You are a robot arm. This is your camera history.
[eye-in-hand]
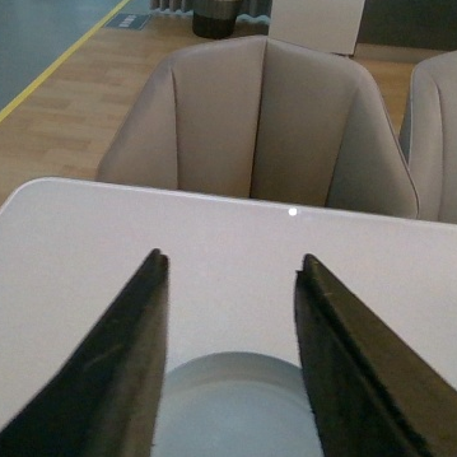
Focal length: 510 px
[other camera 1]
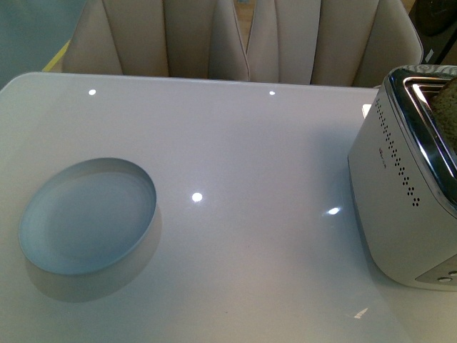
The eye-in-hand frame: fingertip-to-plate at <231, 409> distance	389 mm.
